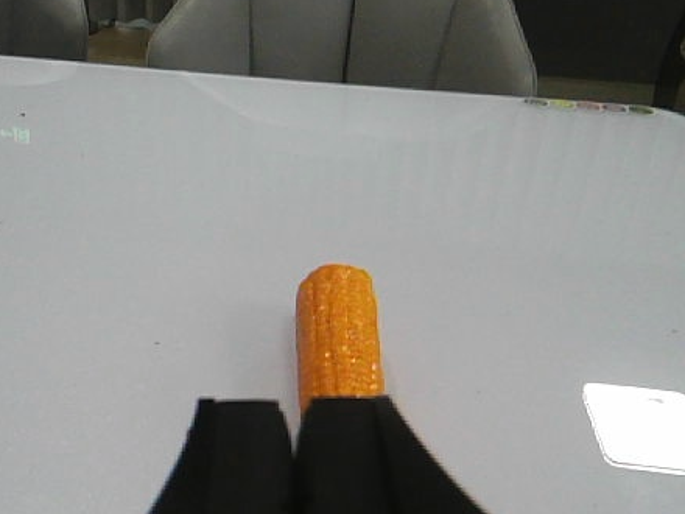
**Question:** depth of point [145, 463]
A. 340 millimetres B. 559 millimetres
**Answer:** A.

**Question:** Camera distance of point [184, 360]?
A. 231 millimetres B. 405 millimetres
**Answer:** B.

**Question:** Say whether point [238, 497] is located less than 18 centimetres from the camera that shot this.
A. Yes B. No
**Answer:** A.

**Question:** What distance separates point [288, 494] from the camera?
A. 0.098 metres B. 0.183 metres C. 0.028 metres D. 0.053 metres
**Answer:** A.

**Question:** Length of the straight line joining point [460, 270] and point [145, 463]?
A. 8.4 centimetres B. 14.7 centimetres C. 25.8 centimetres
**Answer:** C.

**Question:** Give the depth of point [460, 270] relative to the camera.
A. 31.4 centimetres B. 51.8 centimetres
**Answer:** B.

